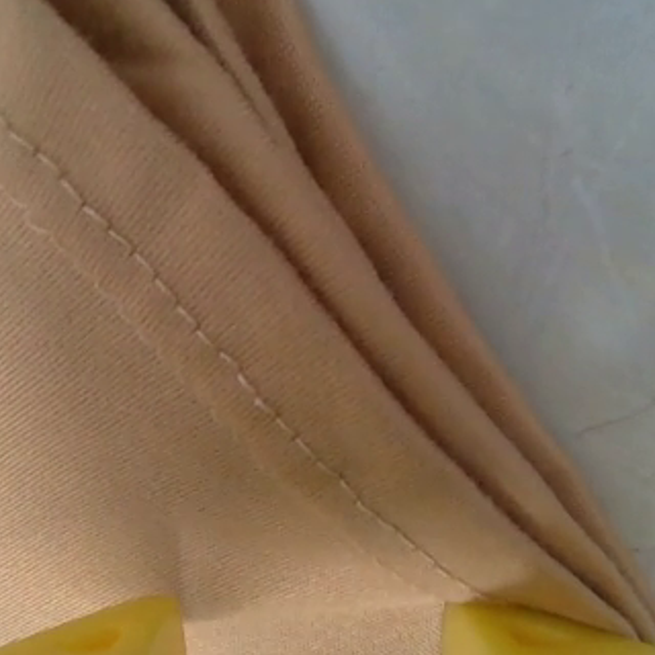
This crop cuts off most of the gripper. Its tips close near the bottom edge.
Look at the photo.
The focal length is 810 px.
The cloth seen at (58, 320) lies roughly 46 mm from the fingertips.
